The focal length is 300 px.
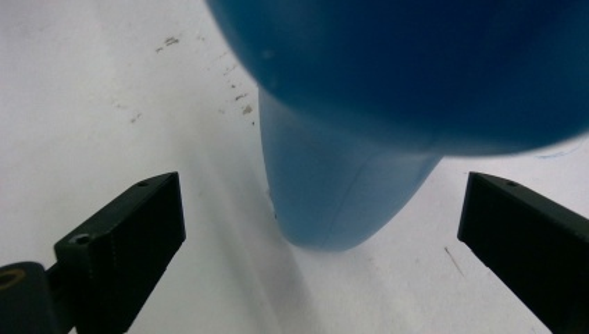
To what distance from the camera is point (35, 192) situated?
168 mm

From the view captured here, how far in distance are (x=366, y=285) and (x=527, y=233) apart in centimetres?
9.1

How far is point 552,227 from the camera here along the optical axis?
6.7cm

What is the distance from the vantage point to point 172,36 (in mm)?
200

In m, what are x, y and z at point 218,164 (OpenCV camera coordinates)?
(-0.042, -0.002, 0.172)

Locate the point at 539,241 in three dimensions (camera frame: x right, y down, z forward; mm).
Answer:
(58, 17, 70)

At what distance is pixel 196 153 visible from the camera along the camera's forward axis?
0.174m

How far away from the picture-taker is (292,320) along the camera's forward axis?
0.481 feet

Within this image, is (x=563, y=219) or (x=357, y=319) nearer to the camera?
(x=563, y=219)

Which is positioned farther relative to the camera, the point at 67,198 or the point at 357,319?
the point at 67,198

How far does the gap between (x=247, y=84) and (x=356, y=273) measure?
0.416ft

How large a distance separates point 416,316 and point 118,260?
0.138m

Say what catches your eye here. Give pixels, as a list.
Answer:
- bottle [347, 202]

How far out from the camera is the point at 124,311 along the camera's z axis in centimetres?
6.6

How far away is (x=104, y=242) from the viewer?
0.062m

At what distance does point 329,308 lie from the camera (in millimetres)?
148

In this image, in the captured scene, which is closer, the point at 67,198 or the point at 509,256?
the point at 509,256

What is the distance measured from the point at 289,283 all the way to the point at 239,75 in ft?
0.415
